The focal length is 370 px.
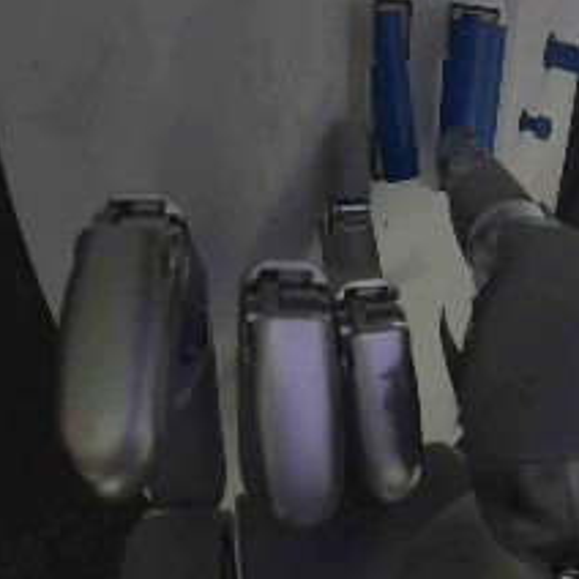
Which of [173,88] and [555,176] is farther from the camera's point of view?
[555,176]

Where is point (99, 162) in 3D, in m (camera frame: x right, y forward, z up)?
(-0.058, 0.104, 0.027)

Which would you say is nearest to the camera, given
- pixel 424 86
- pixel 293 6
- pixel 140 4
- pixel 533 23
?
pixel 140 4

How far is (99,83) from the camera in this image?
96 millimetres

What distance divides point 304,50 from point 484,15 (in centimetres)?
8.9

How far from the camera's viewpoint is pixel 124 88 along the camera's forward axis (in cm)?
10.0

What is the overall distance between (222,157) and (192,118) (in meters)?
0.015

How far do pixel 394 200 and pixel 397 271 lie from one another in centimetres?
3.2

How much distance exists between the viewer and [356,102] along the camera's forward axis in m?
0.141

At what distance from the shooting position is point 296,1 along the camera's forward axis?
0.113m

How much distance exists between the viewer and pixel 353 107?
141mm

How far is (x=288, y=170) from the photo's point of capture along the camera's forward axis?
138 millimetres

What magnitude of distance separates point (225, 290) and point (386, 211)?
83 millimetres

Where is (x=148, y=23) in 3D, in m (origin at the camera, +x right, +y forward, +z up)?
(-0.045, 0.096, 0.059)

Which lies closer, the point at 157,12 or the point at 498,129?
the point at 157,12

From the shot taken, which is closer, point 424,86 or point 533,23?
point 424,86

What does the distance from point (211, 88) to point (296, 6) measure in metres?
0.037

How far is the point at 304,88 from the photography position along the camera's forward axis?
128 mm

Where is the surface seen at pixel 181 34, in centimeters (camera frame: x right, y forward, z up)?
(-3.6, 10.2, 5.9)

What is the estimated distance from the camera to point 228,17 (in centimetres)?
10.6

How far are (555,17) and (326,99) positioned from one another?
0.692 ft

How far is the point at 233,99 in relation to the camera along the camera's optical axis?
11.7 cm

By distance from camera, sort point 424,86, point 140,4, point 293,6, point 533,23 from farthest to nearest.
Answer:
point 533,23 > point 424,86 > point 293,6 > point 140,4
